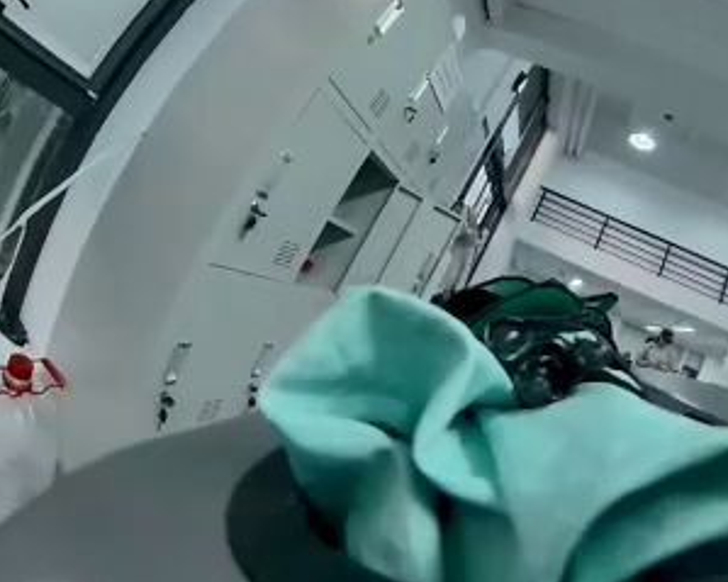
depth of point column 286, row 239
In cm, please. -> 92 cm.
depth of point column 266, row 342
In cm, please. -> 107 cm.
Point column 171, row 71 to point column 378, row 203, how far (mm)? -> 756 mm.
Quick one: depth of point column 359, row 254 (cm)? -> 126 cm.
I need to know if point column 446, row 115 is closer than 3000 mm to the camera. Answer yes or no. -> Yes.
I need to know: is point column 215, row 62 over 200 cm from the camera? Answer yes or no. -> No.
